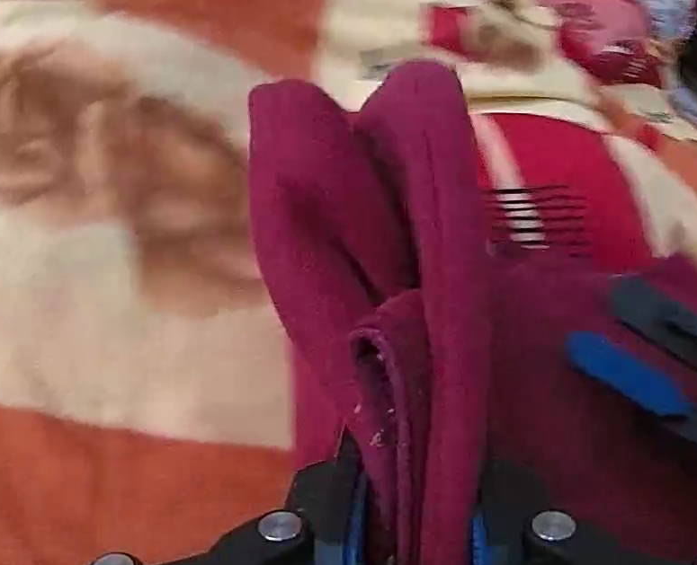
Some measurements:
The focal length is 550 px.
what is distance of the patterned blanket at column 43, row 209 to the camera
A: 15 centimeters B: 22 centimeters
B
How far is the spot at pixel column 161, row 59 from me, looking through this camera?
A: 31 centimeters B: 7 centimeters C: 19 centimeters D: 12 centimeters
A
Which has the lower depth value, the spot at pixel column 413, row 38 or the spot at pixel column 634, row 428?
A: the spot at pixel column 634, row 428 B: the spot at pixel column 413, row 38
A
What's the spatial distance between the patterned blanket at column 43, row 209 and the spot at pixel column 690, row 409?
A: 47 centimeters B: 30 centimeters
B
Report the depth value at the spot at pixel column 568, row 302.
A: 24 centimeters B: 41 centimeters
A
